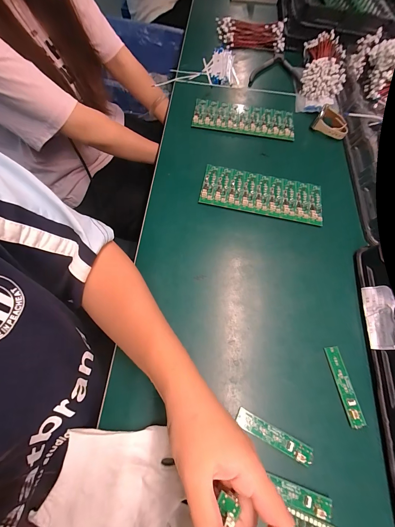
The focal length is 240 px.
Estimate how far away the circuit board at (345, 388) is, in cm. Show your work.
Opposite edges: (329, 347), (359, 429)
Real size ≈ 10.1 cm
Size in pixels = √((359 - 329)² + (429 - 347)²) = 87 px
Distance from the camera = focal length × real size / size in pixels = 240 × 10.1 / 87 = 27.9 cm
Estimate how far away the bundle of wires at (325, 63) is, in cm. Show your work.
Opposite edges: (329, 32), (321, 106)
Real size ≈ 15.9 cm
Size in pixels = √((329 - 321)² + (106 - 32)²) = 74 px
Distance from the camera = focal length × real size / size in pixels = 240 × 15.9 / 74 = 51.6 cm
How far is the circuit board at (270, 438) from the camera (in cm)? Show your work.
Opposite edges: (236, 416), (313, 460)
Real size ≈ 9.3 cm
Size in pixels = √((313 - 236)² + (460 - 416)²) = 89 px
Distance from the camera = focal length × real size / size in pixels = 240 × 9.3 / 89 = 25.1 cm
